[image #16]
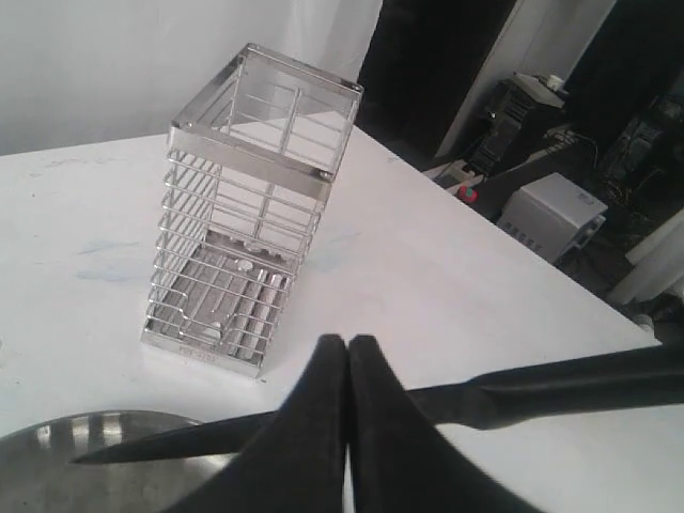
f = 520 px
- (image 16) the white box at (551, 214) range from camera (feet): 6.7
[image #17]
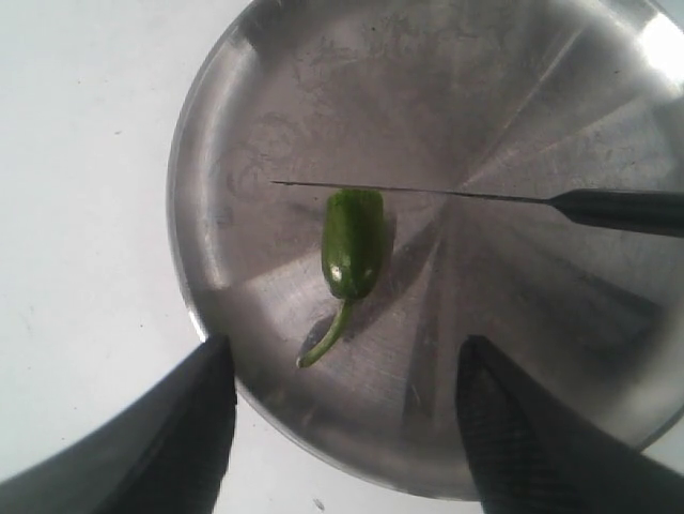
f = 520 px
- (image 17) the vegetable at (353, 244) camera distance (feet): 0.7
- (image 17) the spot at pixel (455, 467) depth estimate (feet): 0.7
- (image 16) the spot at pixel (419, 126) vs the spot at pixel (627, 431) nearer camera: spot at pixel (627, 431)
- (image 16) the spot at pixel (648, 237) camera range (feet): 6.8
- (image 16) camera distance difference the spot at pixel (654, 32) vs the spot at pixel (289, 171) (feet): 8.3
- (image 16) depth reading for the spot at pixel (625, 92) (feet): 9.9
